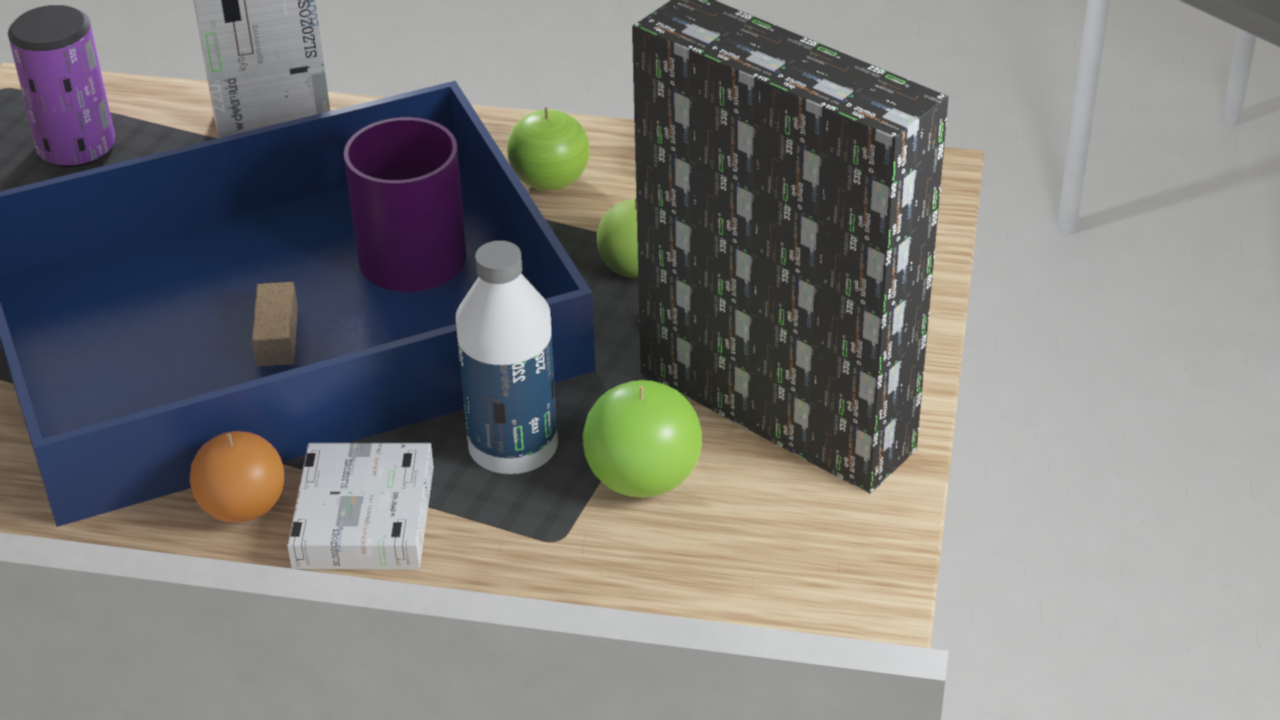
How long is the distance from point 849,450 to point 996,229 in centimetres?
158.9

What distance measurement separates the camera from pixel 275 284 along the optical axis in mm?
1626

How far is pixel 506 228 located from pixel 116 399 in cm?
33.3

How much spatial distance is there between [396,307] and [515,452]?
20.8 centimetres

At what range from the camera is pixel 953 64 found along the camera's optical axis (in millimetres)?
3319

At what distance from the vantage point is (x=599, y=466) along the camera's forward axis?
4.773ft

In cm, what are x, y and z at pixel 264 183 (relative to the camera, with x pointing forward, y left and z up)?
(173.0, 30.3, 14.2)

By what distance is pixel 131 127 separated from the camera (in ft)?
6.036

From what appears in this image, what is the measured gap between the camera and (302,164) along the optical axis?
5.685ft

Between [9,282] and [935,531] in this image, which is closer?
[935,531]

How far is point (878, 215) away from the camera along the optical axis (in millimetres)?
1333

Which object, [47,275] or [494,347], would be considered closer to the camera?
[494,347]

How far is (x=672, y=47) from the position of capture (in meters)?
1.375

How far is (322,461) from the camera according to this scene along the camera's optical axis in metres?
1.486

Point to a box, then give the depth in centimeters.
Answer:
(275, 324), 159.0 centimeters

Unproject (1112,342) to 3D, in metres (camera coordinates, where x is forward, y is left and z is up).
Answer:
(2.815, -0.620, 0.023)

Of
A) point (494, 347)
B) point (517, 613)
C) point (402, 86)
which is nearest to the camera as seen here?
point (517, 613)

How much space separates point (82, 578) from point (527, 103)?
7.148 ft

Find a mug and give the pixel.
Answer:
(410, 213)
